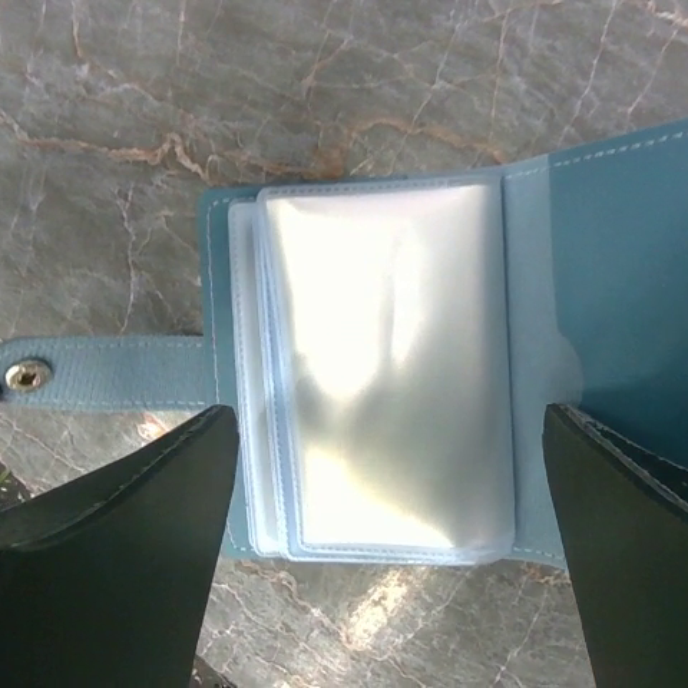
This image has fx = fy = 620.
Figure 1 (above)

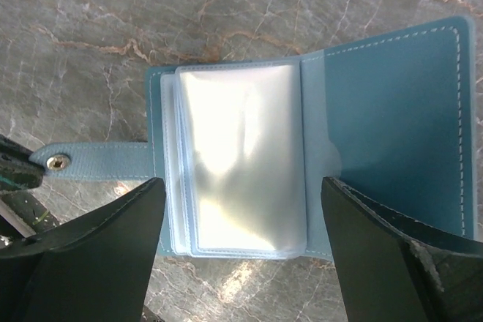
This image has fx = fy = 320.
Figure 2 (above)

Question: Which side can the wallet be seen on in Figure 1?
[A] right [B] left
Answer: [A]

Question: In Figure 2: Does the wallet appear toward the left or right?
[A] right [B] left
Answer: [A]

